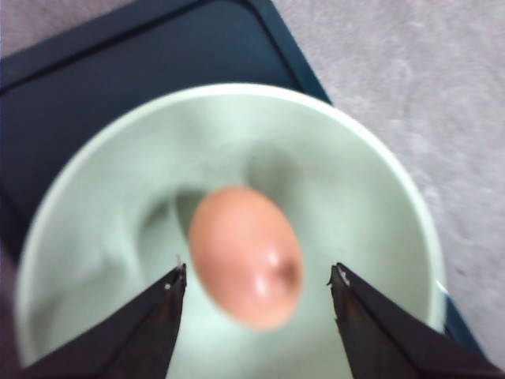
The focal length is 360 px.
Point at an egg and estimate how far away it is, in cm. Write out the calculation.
Position in the image: (246, 254)
Edges: (215, 192), (281, 325)
Apparent span = sqrt((281 - 215)**2 + (325 - 192)**2) = 148 px
True span ~ 5.8 cm
Distance = focal length * true span / apparent span = 360 * 5.8 / 148 = 14.1 cm
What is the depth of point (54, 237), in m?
0.112
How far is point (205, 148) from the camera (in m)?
0.155
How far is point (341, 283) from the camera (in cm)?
11.2
